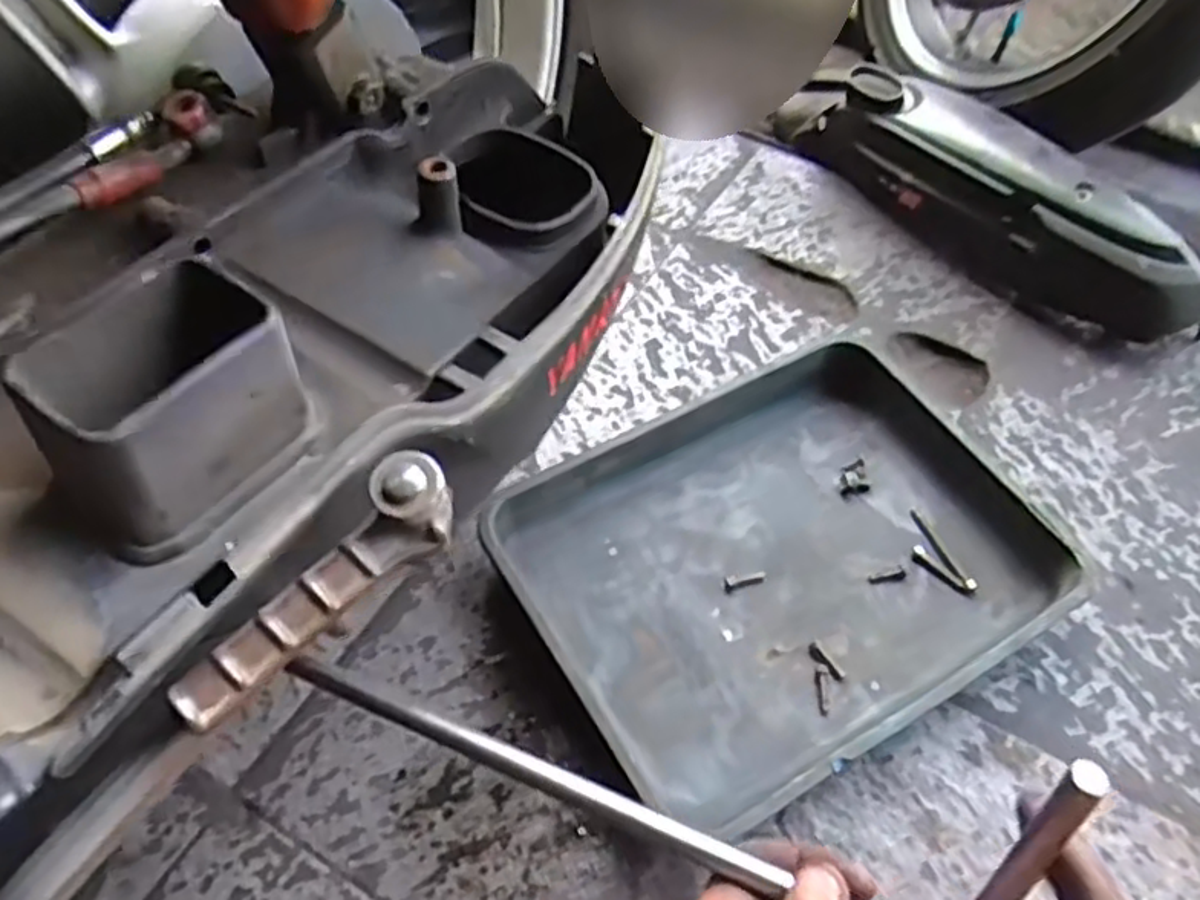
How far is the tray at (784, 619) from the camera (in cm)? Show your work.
Edges: (585, 711), (979, 451)
Actual span ≈ 33.6 cm
Span in pixels = sqrt((979 - 585)^2 + (711 - 451)^2) = 472 px
Focal length ≈ 900 px
Depth = focal length * actual span / span in pixels = 900 * 33.6 / 472 = 64.1 cm
